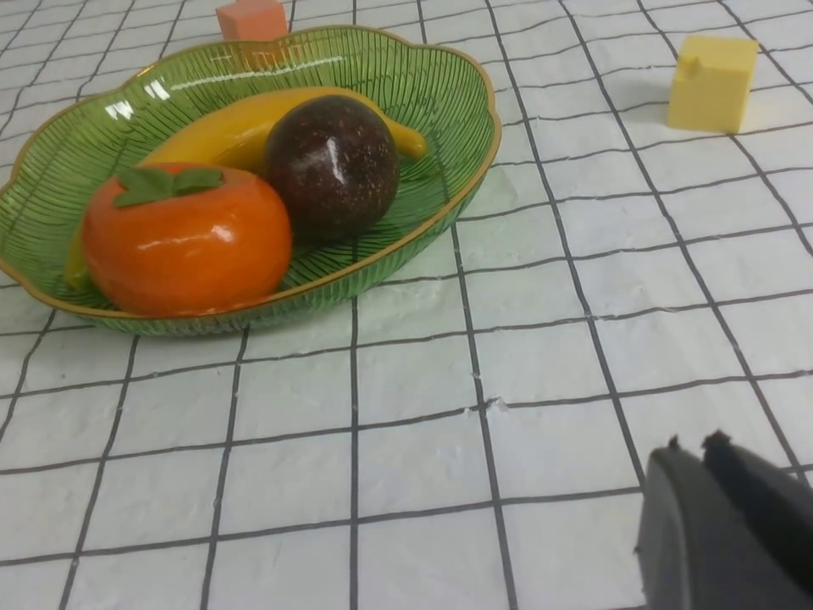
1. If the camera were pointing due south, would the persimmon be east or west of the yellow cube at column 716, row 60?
east
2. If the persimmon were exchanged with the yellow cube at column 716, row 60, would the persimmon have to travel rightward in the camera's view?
yes
